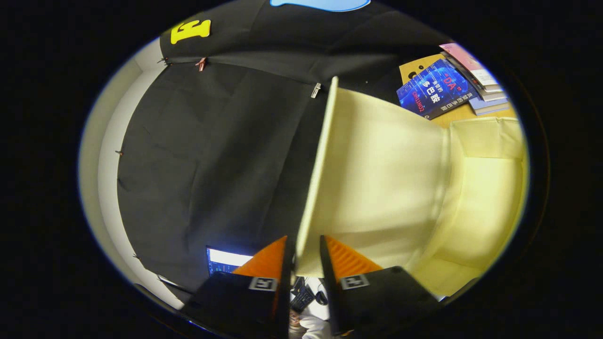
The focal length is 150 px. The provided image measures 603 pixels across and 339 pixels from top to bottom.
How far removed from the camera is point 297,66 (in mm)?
599

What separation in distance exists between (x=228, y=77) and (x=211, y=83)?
0.369ft

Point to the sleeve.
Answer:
(313,325)

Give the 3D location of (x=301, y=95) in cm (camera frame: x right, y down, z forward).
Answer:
(-2.4, -49.2, 72.3)

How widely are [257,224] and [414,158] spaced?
766mm

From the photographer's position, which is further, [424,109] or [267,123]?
[267,123]

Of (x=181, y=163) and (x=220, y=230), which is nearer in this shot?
(x=181, y=163)

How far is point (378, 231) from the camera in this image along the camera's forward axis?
0.517 feet

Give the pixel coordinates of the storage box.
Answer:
(485, 188)

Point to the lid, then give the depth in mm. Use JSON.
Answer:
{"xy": [372, 174], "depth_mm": 158}

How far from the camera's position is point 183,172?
62.4cm

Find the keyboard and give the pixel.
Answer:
(301, 297)

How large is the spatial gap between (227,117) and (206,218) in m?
0.613

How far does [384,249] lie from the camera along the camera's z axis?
15.8 cm

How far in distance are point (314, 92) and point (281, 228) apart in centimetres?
85.2

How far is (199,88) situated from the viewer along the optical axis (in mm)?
596

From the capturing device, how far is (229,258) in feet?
1.731

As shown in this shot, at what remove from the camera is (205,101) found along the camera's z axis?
0.623 m

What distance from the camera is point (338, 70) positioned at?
594 mm

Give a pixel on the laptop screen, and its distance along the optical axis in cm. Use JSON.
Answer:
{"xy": [226, 261], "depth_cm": 52.3}

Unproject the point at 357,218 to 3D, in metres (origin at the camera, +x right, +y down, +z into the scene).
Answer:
(0.056, 0.054, 0.156)
